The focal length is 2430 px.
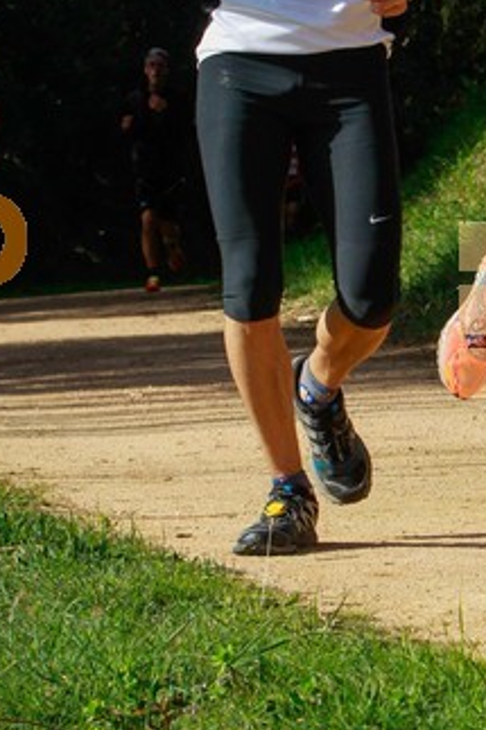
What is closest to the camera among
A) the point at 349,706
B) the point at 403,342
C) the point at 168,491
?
the point at 349,706

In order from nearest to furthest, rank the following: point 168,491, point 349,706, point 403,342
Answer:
point 349,706 → point 168,491 → point 403,342

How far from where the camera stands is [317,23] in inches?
249

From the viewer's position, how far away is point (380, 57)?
6.48 metres

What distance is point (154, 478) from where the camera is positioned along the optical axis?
8356 millimetres

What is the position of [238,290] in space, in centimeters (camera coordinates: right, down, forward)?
(-1, -20, 653)

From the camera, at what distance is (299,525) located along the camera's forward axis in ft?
21.5

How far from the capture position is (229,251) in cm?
654

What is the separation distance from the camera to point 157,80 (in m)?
21.2

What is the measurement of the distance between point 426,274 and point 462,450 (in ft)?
20.9

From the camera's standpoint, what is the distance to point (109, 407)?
11171 millimetres

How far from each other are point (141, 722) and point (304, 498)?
2.15m

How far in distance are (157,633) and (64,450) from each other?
4.27 metres

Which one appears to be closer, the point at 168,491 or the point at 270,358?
the point at 270,358

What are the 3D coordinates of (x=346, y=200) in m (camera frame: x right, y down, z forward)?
(0.28, -0.45, 6.54)

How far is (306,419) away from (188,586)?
1370 mm

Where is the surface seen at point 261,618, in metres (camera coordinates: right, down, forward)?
(0.04, 0.55, 5.32)

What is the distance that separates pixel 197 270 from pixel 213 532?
2328 centimetres

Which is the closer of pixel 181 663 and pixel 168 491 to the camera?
pixel 181 663

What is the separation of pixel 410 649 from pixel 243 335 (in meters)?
1.91

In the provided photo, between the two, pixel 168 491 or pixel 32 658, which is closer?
pixel 32 658

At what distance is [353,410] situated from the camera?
1033cm

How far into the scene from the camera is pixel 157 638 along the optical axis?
5074 mm
